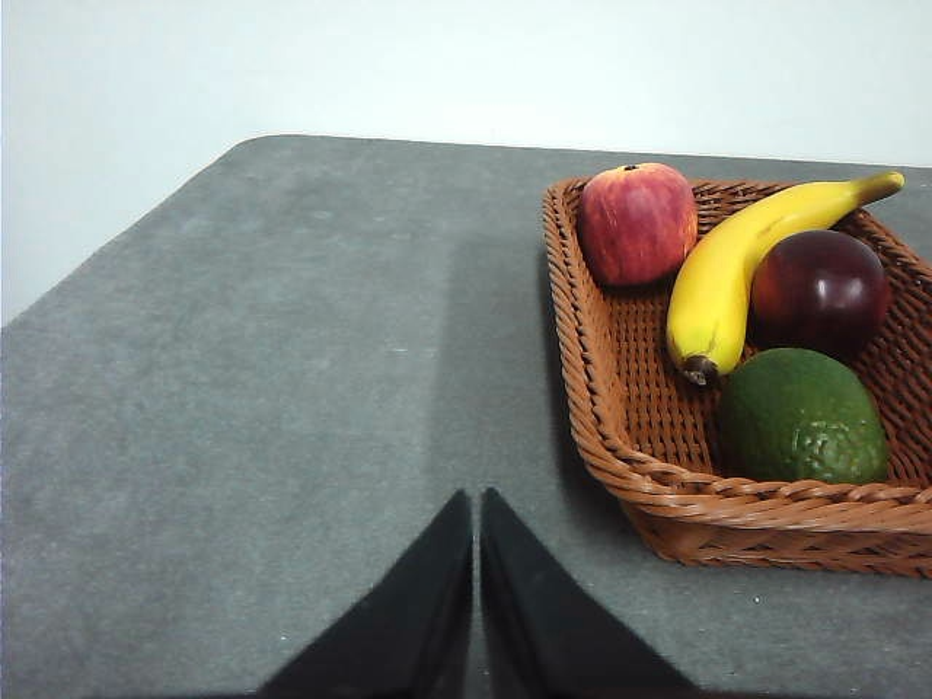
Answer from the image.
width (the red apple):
69 mm
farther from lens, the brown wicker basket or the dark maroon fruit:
The dark maroon fruit
